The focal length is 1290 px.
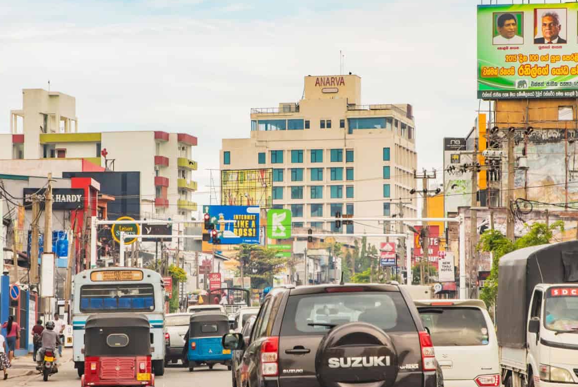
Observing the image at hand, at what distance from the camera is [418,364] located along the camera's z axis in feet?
42.9

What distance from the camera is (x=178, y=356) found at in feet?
164

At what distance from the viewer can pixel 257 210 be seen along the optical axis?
7273cm

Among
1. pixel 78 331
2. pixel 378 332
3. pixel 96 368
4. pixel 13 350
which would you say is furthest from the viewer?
pixel 13 350

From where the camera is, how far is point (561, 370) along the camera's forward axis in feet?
70.5

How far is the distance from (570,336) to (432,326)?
3375mm

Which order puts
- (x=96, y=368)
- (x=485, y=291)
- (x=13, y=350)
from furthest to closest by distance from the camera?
(x=485, y=291) > (x=13, y=350) > (x=96, y=368)

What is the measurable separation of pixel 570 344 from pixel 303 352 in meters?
9.69

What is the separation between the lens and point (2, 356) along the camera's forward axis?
4292cm

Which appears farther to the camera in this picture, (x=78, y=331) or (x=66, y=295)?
(x=66, y=295)

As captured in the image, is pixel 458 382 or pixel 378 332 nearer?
pixel 378 332

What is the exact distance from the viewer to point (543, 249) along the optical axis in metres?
25.6

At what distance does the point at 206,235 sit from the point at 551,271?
4099 centimetres

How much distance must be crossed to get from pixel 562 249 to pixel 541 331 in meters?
4.02

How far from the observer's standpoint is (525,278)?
82.8ft

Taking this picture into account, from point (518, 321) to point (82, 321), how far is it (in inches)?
785

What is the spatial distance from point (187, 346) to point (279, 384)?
34504 millimetres

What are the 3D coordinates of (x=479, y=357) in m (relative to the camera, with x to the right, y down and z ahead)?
(2.83, 2.44, 19.20)

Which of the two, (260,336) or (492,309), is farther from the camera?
(492,309)

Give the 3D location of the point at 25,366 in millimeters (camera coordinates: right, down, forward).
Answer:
(-10509, 6916, 51452)

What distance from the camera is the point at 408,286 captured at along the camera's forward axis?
24.8 metres

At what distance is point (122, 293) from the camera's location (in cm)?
4253

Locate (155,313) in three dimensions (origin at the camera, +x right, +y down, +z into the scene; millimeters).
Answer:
(-4334, 3889, 41873)
